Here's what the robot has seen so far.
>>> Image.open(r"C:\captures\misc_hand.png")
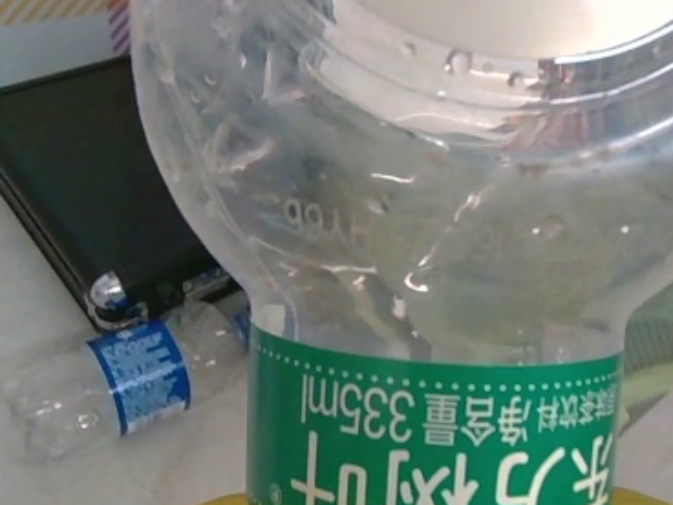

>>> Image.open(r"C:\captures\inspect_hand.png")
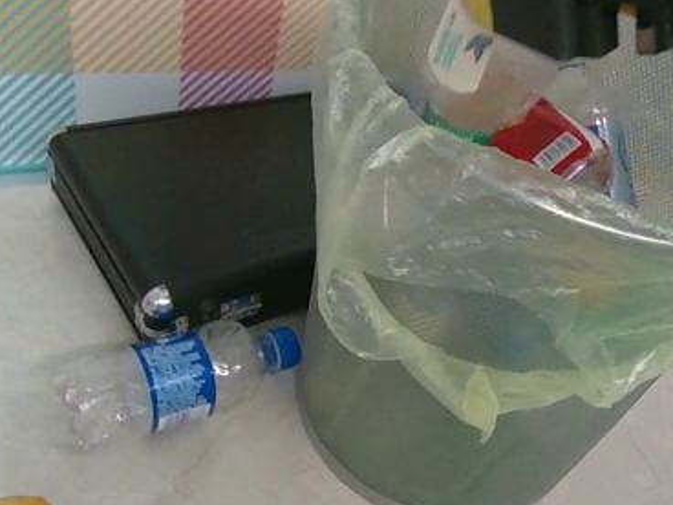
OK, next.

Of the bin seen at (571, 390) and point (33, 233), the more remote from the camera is point (33, 233).
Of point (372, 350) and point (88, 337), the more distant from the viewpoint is point (88, 337).
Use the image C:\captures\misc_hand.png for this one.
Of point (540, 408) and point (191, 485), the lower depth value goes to point (540, 408).
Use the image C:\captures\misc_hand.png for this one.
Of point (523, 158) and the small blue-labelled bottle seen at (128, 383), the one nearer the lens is point (523, 158).
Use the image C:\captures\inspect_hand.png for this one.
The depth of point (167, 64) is 647 millimeters.
